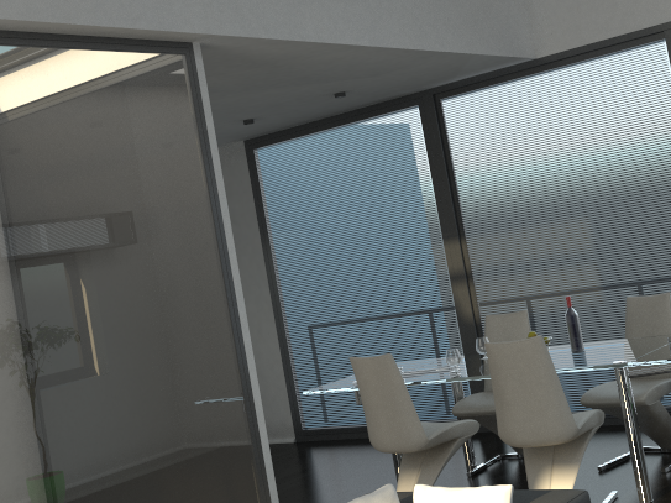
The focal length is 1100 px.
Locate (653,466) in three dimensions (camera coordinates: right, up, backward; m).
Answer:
(1.86, -1.26, -6.41)

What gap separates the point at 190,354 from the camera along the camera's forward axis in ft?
16.8

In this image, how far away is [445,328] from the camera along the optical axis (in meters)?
8.65

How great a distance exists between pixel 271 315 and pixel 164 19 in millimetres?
5005

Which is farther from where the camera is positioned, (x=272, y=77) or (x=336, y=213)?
(x=336, y=213)

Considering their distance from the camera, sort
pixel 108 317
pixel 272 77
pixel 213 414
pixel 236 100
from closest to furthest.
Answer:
pixel 108 317 → pixel 213 414 → pixel 272 77 → pixel 236 100

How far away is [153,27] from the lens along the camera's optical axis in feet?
16.4

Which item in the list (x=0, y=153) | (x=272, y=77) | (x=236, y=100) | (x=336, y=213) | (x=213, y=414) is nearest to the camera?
(x=0, y=153)

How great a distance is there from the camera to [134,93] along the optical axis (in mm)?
5075

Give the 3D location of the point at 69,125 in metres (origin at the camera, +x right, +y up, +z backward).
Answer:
(-1.15, 0.55, -4.77)

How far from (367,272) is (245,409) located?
12.6ft

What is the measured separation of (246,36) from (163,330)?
5.07 feet

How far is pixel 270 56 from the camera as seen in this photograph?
609 cm

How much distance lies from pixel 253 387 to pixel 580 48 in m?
3.76

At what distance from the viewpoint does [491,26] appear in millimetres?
7433

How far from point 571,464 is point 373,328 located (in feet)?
11.6

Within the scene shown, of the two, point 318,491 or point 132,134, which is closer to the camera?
point 132,134

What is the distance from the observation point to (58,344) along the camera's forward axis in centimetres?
458

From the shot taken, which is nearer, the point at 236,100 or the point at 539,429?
the point at 539,429

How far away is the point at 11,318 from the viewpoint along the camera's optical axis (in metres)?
4.43

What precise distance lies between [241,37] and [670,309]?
121 inches

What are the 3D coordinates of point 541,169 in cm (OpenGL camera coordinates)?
(152, 60, -800)

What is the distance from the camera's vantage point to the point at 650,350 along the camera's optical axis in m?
5.88
